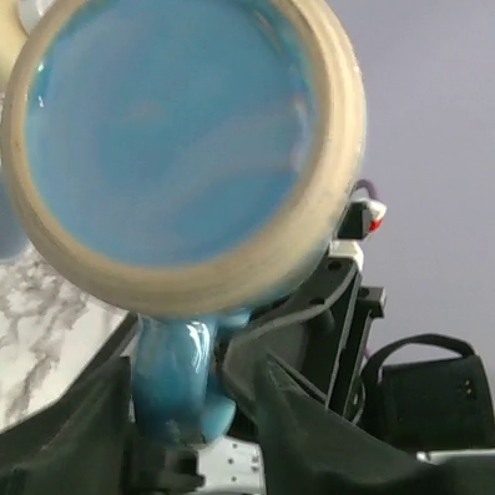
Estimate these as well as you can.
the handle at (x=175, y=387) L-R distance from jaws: 0.4 cm to the left
